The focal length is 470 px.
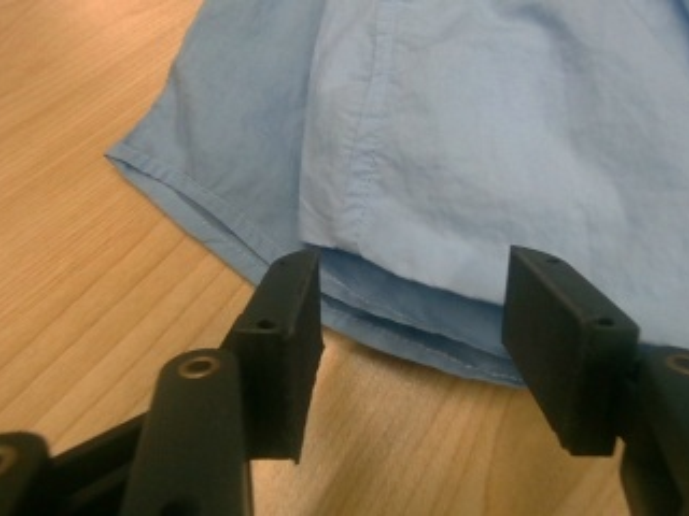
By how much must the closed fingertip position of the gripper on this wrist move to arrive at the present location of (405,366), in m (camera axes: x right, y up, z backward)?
(0.001, -0.022, -0.012)

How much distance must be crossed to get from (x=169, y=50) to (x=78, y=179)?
6.9 cm

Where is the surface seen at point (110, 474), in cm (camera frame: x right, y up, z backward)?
(-3.1, -2.9, -6.3)

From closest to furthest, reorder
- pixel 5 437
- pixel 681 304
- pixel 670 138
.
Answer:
pixel 5 437 → pixel 681 304 → pixel 670 138

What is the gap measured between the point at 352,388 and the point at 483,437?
0.035 metres

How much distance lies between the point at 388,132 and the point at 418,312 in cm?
5.6

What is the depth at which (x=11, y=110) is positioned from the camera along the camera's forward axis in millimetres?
189

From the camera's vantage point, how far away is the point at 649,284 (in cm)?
10.7

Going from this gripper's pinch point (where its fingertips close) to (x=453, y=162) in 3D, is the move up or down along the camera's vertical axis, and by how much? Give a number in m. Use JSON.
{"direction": "up", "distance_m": 0.034}

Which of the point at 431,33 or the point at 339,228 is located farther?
the point at 431,33

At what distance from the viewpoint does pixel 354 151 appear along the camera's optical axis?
135mm

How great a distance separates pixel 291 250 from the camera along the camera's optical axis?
138 millimetres

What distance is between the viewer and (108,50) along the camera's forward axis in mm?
202

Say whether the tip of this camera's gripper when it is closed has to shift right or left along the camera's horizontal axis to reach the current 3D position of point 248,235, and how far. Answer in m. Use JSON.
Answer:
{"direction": "left", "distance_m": 0.045}

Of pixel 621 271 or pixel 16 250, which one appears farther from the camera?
pixel 16 250

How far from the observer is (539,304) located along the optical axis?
83 mm

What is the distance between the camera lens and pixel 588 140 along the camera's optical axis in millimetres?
134

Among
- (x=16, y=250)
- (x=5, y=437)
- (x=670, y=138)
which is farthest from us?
(x=16, y=250)

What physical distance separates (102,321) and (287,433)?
9.0 centimetres

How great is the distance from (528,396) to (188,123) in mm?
144

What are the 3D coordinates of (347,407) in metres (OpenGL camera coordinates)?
(0.001, -0.039, -0.121)

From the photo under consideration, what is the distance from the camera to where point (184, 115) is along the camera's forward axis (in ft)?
0.572

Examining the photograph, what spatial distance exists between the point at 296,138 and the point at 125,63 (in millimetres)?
89

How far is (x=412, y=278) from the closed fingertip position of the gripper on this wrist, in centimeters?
0.3

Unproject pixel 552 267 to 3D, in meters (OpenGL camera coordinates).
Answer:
(0.039, -0.002, -0.086)

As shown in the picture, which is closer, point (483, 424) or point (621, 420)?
point (621, 420)

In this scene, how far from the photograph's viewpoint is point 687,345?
9.6cm
